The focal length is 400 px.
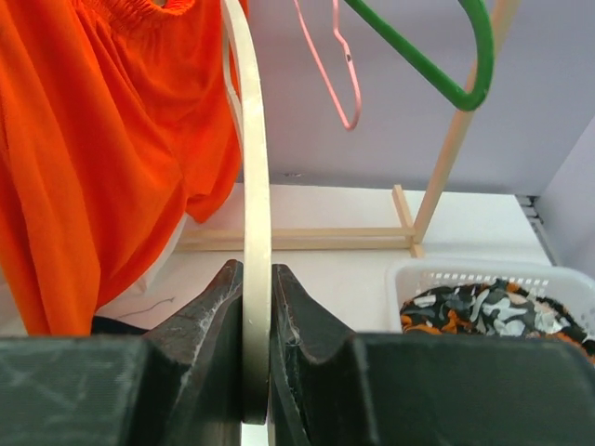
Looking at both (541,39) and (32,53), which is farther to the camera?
(541,39)

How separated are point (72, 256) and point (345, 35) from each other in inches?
19.05

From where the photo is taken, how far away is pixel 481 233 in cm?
73.0

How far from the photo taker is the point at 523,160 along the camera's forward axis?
29.86 inches

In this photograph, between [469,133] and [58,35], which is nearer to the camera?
[58,35]

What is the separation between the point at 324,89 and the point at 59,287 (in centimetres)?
49.4

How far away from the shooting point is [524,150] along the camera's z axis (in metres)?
0.74

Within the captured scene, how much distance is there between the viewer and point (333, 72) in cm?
64.5

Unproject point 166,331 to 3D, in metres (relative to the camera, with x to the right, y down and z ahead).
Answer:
(-0.027, 0.023, 0.081)

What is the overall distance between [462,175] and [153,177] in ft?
1.94

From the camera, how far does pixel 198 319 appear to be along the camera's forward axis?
0.09 metres

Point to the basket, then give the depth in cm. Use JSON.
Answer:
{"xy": [448, 277], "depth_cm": 54.4}

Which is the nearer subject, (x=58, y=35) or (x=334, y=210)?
(x=58, y=35)

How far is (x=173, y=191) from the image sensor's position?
0.49m

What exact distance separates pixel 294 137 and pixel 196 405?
70.9 cm

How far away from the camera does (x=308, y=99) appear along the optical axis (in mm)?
681

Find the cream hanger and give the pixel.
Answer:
(253,186)

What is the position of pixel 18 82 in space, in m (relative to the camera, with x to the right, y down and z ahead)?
(-0.199, -0.101, 0.267)

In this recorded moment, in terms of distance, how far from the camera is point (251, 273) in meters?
0.10
